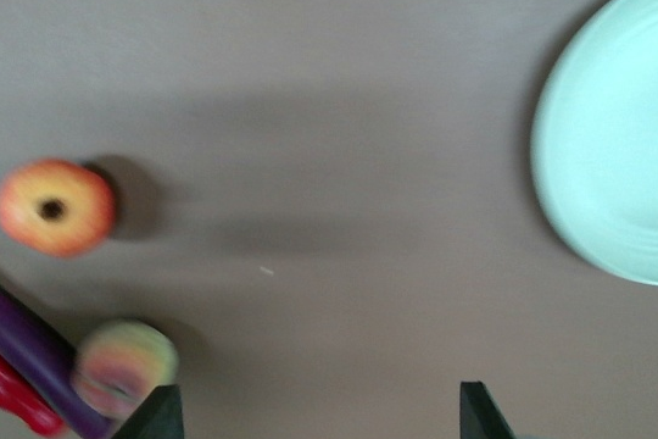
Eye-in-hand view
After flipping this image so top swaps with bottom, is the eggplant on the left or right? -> left
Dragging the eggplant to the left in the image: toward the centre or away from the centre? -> away from the centre
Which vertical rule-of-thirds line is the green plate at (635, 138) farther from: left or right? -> left
